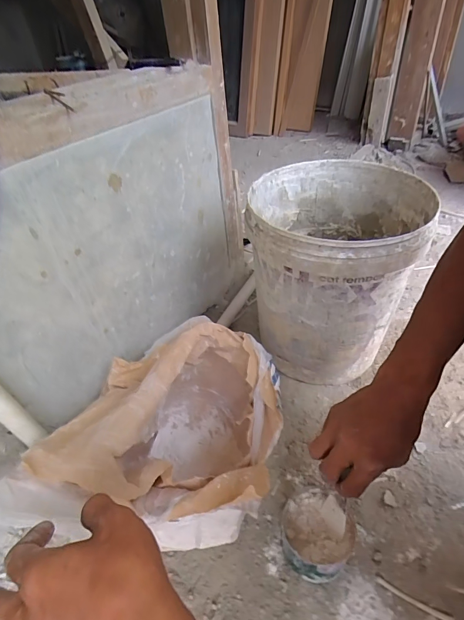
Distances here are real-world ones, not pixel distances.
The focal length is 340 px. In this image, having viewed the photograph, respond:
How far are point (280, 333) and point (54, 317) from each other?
15.89 inches

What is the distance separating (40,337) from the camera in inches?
21.42

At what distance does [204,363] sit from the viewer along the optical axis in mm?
634

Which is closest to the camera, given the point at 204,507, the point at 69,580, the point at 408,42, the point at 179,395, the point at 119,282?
the point at 69,580

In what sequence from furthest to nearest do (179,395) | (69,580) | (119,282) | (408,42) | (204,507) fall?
(408,42)
(179,395)
(119,282)
(204,507)
(69,580)

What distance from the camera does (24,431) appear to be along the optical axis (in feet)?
1.695

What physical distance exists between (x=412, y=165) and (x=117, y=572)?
194.3cm

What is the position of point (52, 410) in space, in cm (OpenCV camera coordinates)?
(-31.6, 17.8, 60.4)

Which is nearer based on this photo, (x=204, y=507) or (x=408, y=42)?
(x=204, y=507)

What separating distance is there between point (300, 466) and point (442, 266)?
416 mm

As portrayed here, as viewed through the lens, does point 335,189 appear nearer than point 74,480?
No

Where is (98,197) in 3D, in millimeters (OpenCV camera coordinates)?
(-211, -177, 540)

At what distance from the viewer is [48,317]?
1.785 ft

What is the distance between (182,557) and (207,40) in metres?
0.846

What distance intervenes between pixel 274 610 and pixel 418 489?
0.293 meters

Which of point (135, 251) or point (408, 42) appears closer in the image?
point (135, 251)

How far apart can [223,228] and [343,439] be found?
24.26 inches

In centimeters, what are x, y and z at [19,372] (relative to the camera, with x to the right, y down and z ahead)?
(-33.1, 9.8, 53.4)

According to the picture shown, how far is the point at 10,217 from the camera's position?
445mm

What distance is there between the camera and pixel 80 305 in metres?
0.586

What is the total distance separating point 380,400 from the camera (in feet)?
1.241

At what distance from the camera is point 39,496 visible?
41.6 cm

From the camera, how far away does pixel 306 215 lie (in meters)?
0.775
